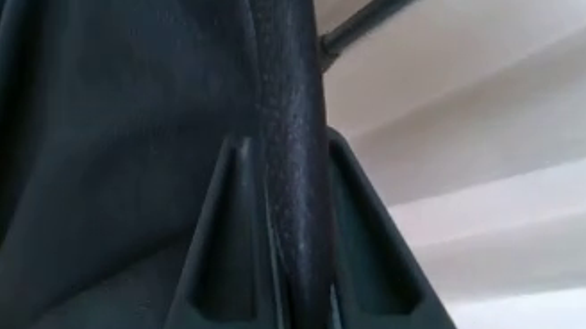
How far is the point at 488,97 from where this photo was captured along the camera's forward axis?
743 mm

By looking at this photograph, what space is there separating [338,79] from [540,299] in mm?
404

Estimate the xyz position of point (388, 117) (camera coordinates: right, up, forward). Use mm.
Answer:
(140, 71, 876)

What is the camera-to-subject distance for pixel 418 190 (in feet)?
2.81

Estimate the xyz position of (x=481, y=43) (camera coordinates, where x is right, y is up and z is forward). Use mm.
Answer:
(221, 143, 703)

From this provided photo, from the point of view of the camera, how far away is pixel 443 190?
821mm

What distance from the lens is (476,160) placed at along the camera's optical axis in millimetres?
770

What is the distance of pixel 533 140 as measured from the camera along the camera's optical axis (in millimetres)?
700

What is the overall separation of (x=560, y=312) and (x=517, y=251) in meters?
0.09

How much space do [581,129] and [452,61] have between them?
0.562ft

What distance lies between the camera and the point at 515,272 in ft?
2.61

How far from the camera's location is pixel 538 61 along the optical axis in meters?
0.68

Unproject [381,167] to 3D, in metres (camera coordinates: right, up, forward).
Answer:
(0.136, -0.004, 0.923)

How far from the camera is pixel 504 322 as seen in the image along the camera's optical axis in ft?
2.76

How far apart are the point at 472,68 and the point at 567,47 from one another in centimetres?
11.4

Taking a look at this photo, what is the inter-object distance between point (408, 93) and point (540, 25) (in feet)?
0.69

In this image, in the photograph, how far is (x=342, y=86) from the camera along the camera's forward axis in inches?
34.59

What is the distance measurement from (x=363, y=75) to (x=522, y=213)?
0.28 metres
